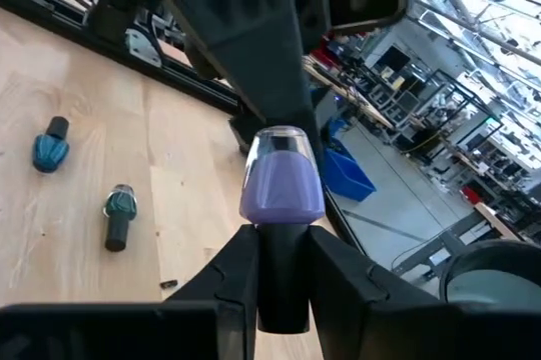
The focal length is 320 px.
**Question:** What's the actual width across the purple nail polish bottle at (x=283, y=187)?
**Answer:** 0.02 meters

